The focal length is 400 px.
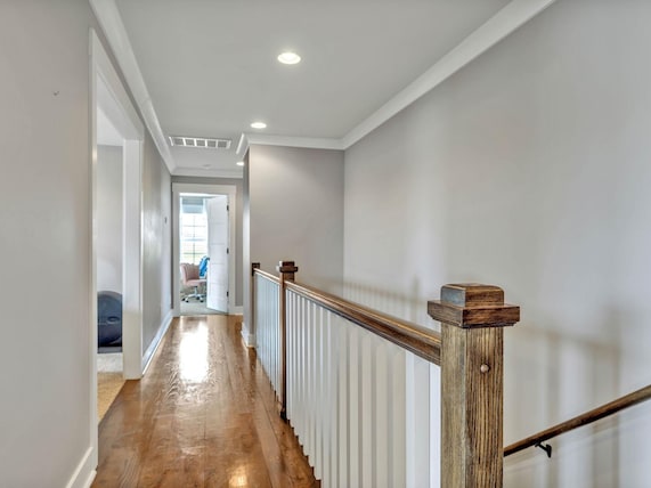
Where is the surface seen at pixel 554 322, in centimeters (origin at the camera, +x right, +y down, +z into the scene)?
(108, 37, 187)

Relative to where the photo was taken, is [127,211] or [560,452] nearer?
[560,452]

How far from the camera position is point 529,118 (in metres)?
2.04

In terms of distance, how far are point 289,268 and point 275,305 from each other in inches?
20.1

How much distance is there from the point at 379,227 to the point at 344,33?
1.89m

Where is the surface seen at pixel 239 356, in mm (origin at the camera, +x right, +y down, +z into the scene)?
(-885, 1161, 4096)

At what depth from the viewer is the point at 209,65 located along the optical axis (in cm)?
273

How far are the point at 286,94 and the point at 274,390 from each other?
7.81 ft

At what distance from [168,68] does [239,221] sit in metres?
4.00

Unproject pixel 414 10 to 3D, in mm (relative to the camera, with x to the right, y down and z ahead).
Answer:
(471, -1235, 2098)

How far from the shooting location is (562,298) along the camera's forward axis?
5.99ft

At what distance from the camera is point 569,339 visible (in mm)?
1788

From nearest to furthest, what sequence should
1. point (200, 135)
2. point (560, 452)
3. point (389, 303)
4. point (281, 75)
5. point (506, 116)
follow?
point (560, 452), point (506, 116), point (281, 75), point (389, 303), point (200, 135)

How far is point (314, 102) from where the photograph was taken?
3.44 metres

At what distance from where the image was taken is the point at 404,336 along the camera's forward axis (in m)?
0.99

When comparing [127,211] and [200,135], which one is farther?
[200,135]

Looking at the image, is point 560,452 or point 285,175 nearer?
point 560,452

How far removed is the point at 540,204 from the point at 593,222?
0.30m

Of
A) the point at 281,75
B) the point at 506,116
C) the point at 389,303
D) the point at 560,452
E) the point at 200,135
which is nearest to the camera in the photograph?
the point at 560,452

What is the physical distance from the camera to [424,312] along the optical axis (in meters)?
2.97

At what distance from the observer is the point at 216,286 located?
7153 mm

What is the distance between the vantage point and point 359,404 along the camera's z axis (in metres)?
1.36

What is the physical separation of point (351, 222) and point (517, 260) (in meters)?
2.59
